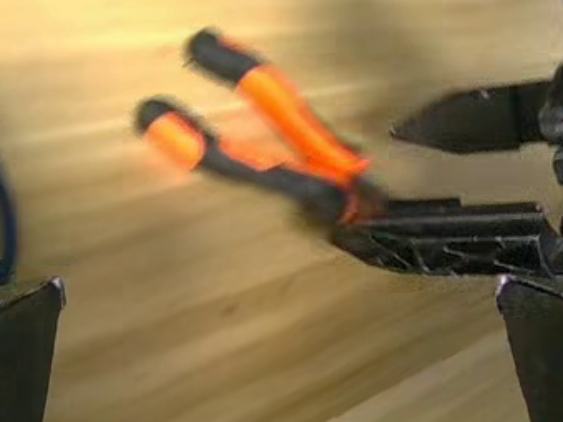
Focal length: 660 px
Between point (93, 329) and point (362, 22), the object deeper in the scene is point (362, 22).
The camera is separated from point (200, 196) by ten inches.
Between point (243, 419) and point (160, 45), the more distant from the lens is point (160, 45).
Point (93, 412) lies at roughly eight inches from the camera.
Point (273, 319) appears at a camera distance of ten inches.
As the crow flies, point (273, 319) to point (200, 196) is two inches.
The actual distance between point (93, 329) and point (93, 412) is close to one inch.
